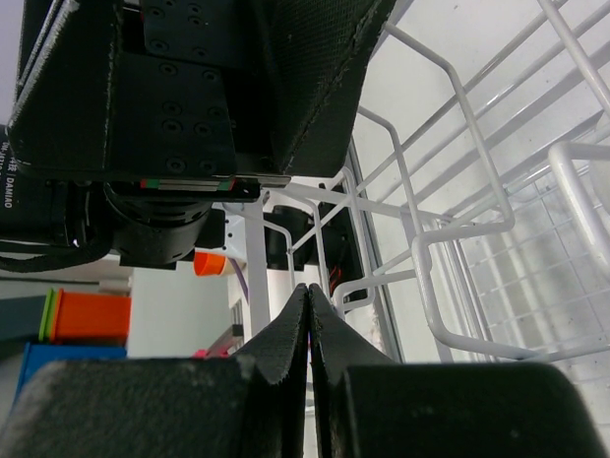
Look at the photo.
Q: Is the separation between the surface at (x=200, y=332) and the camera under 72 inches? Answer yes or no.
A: no
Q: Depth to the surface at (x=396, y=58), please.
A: 543 millimeters
